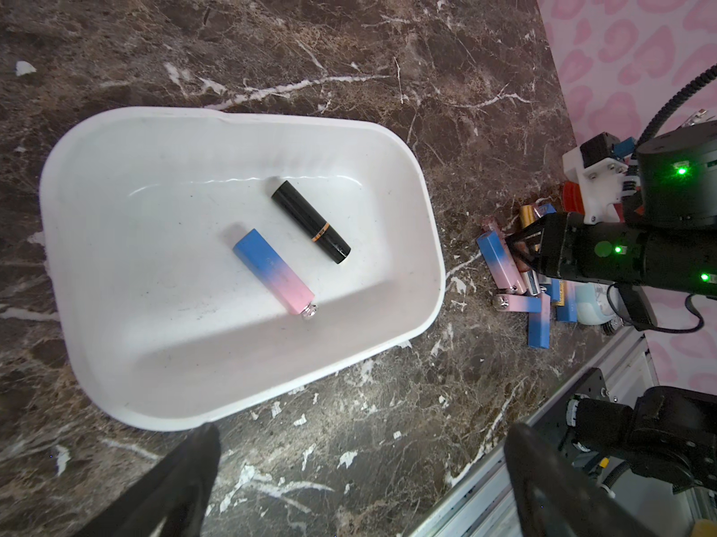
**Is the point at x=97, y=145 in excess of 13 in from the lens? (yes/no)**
No

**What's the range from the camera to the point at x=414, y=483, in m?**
0.293 m, roughly.

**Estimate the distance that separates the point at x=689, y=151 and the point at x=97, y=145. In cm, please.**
Around 38.1 cm.

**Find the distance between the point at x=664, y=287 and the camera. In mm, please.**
About 258 mm from the camera.

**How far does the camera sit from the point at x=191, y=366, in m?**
0.213 m, roughly.

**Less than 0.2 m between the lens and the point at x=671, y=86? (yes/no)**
No

